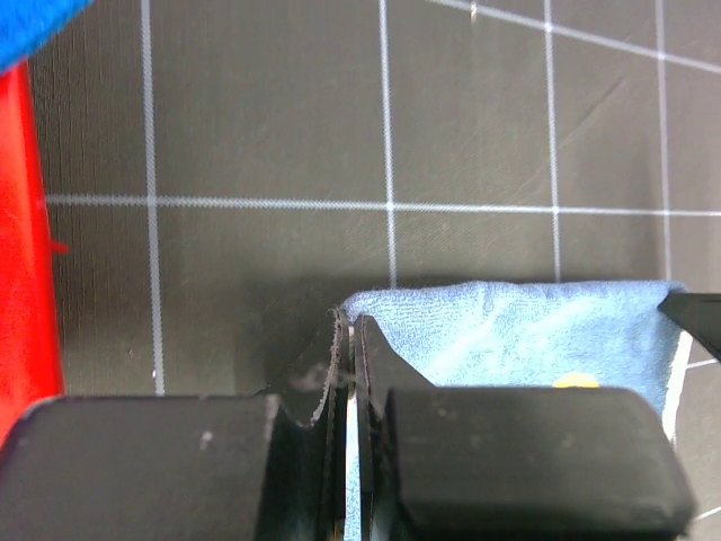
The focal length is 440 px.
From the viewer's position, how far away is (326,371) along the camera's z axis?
9.7 cm

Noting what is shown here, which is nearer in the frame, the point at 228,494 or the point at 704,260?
the point at 228,494

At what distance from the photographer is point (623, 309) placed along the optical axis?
25.3 centimetres

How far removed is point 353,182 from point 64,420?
0.181m

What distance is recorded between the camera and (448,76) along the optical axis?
0.751 ft

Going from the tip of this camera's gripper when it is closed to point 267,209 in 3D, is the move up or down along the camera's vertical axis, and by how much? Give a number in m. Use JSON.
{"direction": "up", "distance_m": 0.046}

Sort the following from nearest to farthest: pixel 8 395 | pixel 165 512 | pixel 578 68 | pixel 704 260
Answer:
pixel 165 512, pixel 8 395, pixel 578 68, pixel 704 260

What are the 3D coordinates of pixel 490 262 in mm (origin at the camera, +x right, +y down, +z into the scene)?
(69, -6, 237)

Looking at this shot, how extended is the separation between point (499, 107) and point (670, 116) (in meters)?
0.153

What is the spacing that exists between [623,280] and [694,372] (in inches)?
3.92

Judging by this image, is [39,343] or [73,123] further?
[73,123]

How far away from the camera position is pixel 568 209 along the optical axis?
262mm

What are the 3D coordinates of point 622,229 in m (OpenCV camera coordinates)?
(0.167, -0.028, 0.281)

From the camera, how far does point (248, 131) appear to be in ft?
0.611

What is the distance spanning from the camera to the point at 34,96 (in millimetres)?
155

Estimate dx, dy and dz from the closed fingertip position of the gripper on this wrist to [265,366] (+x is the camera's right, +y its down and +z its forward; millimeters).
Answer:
(-38, 22, 38)

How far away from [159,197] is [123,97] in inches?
1.57

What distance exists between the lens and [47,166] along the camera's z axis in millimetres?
157

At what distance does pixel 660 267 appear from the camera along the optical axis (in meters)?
0.297

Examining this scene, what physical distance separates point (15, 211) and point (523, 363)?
220mm

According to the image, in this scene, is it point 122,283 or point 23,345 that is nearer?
point 23,345

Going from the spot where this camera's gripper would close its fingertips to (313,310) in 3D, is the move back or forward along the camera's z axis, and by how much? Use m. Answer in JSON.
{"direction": "forward", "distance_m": 0.047}

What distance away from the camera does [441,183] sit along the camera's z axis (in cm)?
22.5

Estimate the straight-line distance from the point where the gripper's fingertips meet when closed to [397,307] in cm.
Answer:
5.0

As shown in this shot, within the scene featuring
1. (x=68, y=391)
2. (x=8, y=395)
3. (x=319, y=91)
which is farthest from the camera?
(x=319, y=91)

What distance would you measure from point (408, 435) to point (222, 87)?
0.183 m

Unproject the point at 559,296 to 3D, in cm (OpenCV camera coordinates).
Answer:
(10.6, 1.3, 23.6)
